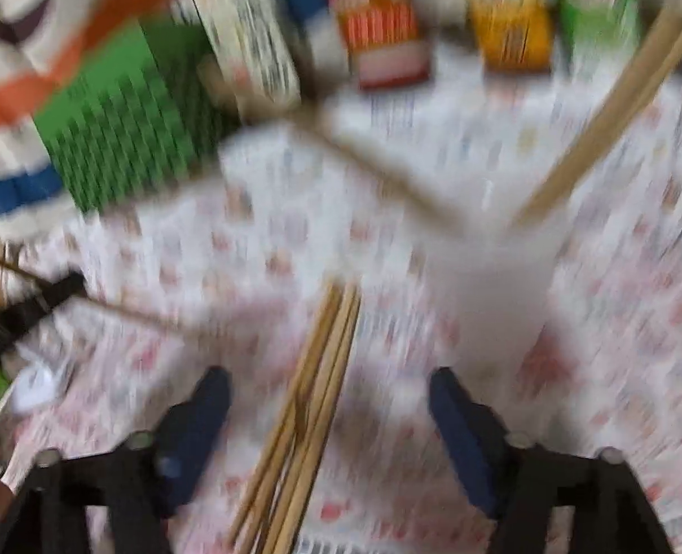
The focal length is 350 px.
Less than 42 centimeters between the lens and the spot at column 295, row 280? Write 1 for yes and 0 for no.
1
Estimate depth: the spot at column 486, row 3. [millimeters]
168 millimeters
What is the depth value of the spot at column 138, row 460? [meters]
0.062 meters
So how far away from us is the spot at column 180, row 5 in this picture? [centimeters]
26.3 centimeters
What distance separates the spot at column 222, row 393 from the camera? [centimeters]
9.8 centimeters
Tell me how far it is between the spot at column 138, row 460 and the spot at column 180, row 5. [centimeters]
42.0 centimeters
